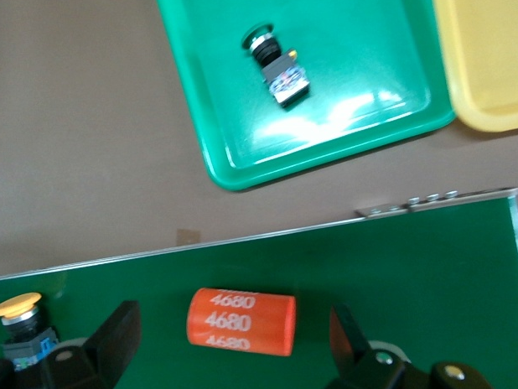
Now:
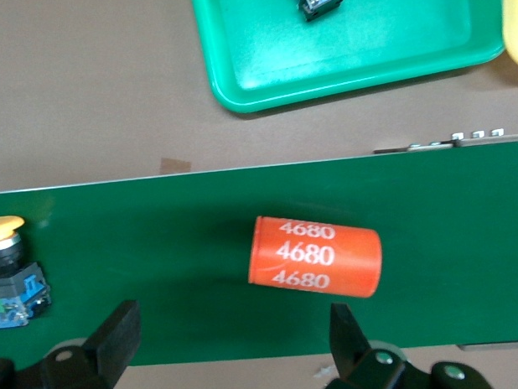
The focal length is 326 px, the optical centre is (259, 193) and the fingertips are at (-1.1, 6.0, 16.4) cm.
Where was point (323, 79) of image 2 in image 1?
[300, 155]
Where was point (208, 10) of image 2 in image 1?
[200, 110]
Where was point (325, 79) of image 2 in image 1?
[302, 155]
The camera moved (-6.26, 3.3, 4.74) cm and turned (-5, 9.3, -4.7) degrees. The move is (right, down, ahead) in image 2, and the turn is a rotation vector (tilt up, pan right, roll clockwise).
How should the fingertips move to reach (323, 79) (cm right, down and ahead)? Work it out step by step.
In image 1: (300, 155)
Lens distortion: small
Corrected for the turn = (300, 155) rotated by (5, -9.3, 4.7) degrees = (251, 128)
Parallax in x = 251 − 323 = -72 px
Pixels from centre = 251 − 259 = -8 px
Depth = (focal length × move right − pixels from centre × move ahead) / parallax = (326 × (-6.26) − (-8) × 4.74) / (-72) = (-2040.76 − (-37.92)) / (-72) = -2002.84 / (-72) = 27.8 cm
Right of the camera = (x − centre x) × depth / focal length = (323 − 259) × 27.8 / 326 = 5.5 cm
Down from the camera = (y − centre y) × depth / focal length = (79 − 193) × 27.8 / 326 = -9.7 cm
From the fingertips = (right, down, depth) − fingertips = (5.5, -9.7, 27.8) − (-1.1, 6.0, 16.4) = (6.6, -15.7, 11.4) cm
Between the fingers? no
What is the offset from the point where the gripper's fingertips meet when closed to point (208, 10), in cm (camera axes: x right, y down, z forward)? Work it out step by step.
In image 1: (200, 110)
Lens distortion: small
Corrected for the turn = (200, 110) rotated by (5, -9.3, 4.7) degrees = (150, 67)
Parallax in x = 150 − 208 = -58 px
Pixels from centre = 150 − 259 = -109 px
Depth = (focal length × move right − pixels from centre × move ahead) / parallax = (326 × (-6.26) − (-109) × 4.74) / (-58) = (-2040.76 − (-516.66)) / (-58) = -1524.1 / (-58) = 26.3 cm
Right of the camera ≈ -4.2 cm
Down from the camera ≈ -15.0 cm
From the fingertips = (right, down, depth) − fingertips = (-4.2, -15.0, 26.3) − (-1.1, 6.0, 16.4) = (-3.1, -21.0, 9.9) cm
Between the fingers? no
